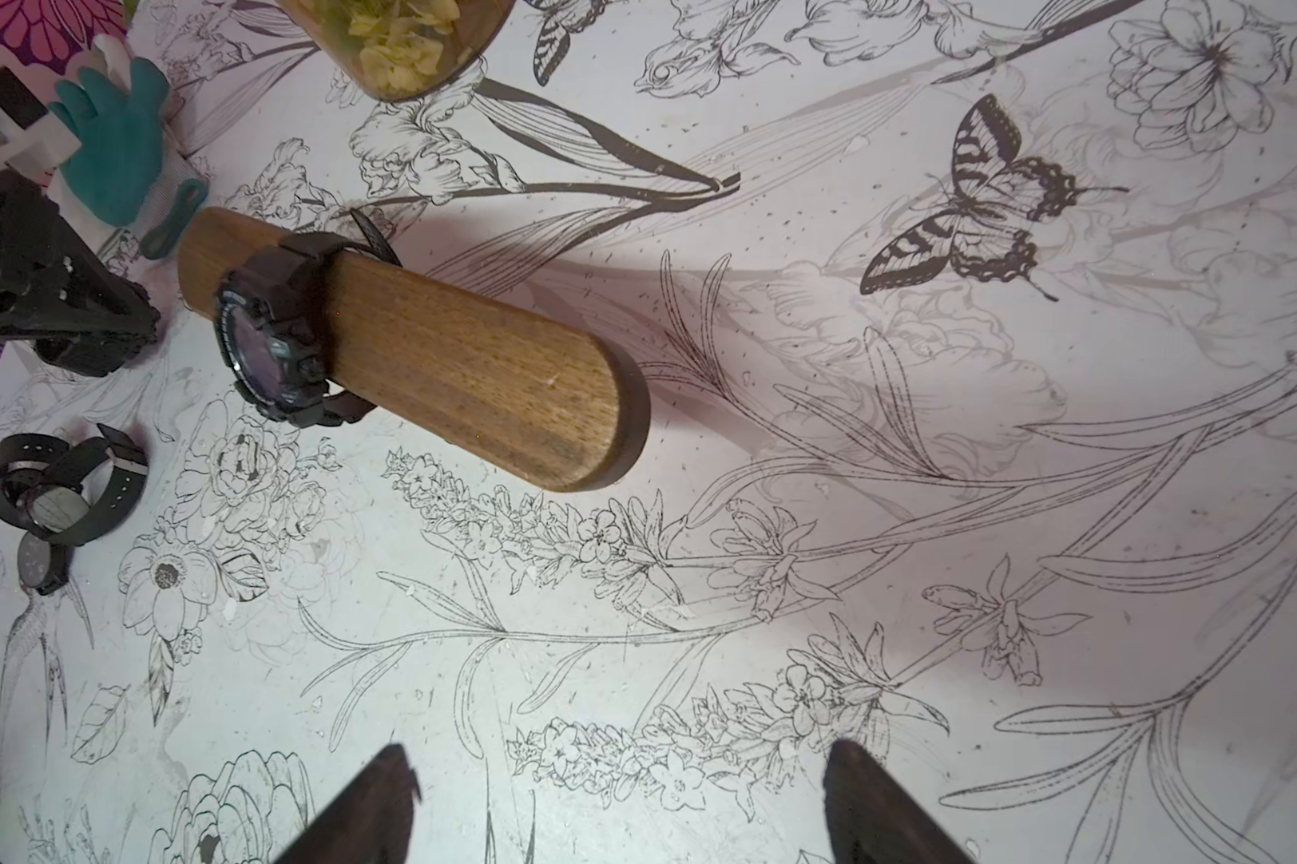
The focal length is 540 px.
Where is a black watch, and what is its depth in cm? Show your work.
Location: (271, 297)
Edge pixels: (282, 421), (316, 233)
Size in pixels = √((316 − 282)² + (421 − 233)²) = 191 px
Physical size ≈ 7.0 cm
Distance = focal length × physical size / size in pixels = 540 × 7.0 / 191 = 19.8 cm
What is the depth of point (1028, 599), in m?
0.18
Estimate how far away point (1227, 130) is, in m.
0.19
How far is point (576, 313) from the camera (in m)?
0.27
